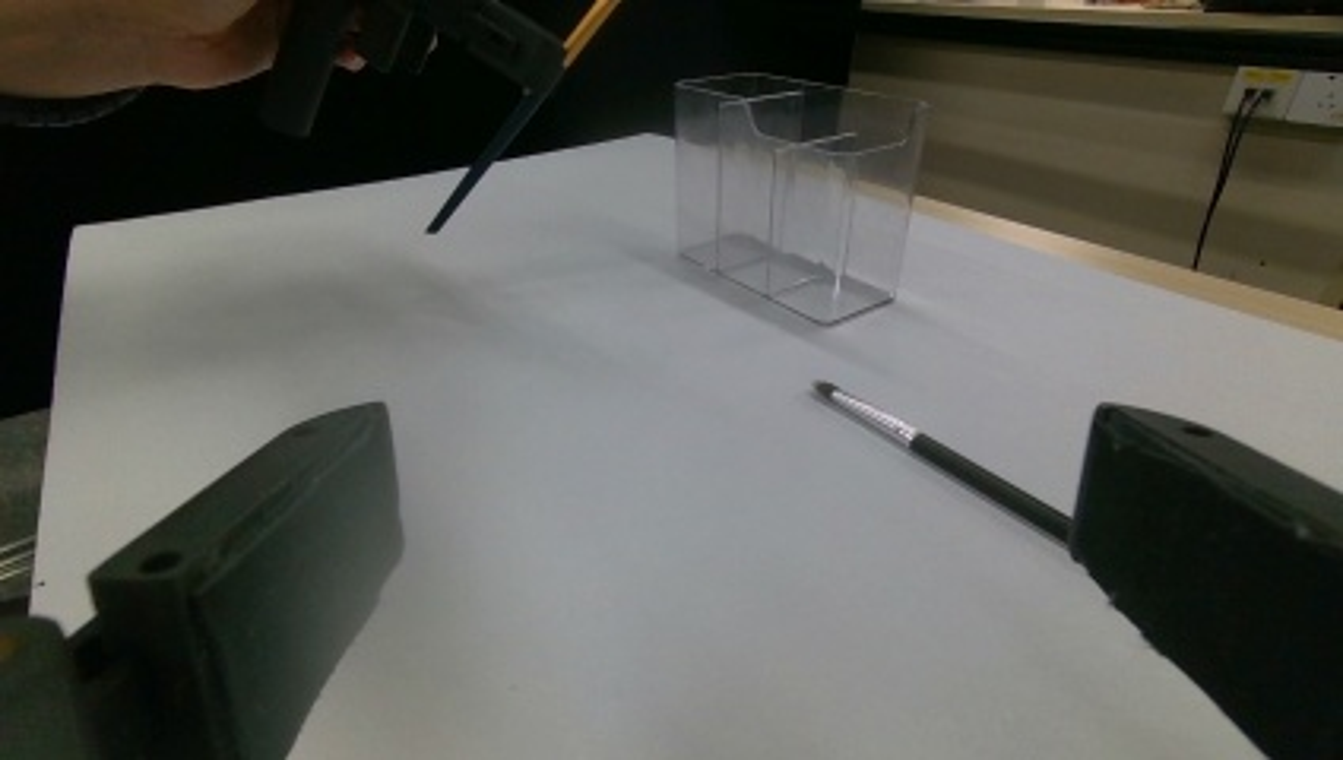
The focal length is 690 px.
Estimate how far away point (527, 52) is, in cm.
30.2
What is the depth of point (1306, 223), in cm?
115.9
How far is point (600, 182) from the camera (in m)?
0.569
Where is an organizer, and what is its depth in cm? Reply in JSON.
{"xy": [799, 150], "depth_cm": 31.6}
